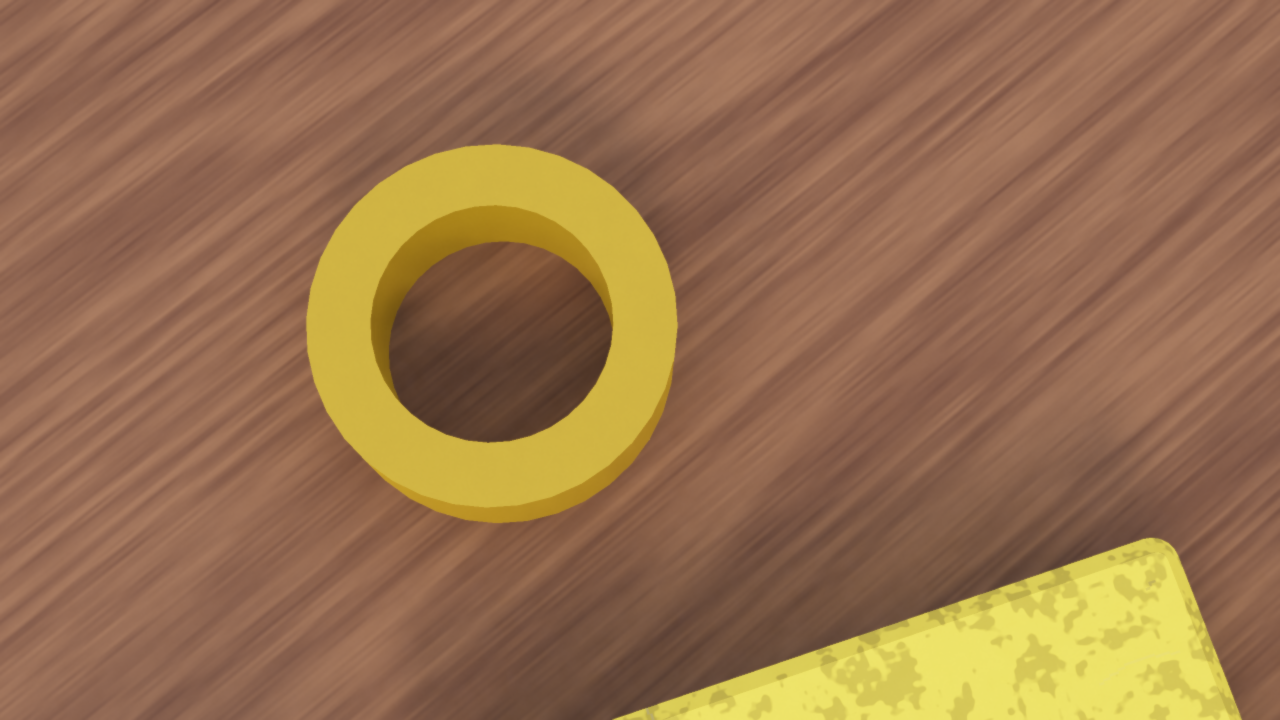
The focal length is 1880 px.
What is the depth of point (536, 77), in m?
0.27
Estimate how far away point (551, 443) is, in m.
0.24
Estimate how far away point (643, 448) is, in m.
0.26
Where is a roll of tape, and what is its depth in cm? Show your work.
Pixel: (448, 223)
Endpoints: (363, 197), (629, 464)
Apparent size = √((629 − 363)² + (464 − 197)²) = 377 px
True size ≈ 5.0 cm
Distance from the camera = focal length × true size / apparent size = 1880 × 5.0 / 377 = 24.9 cm
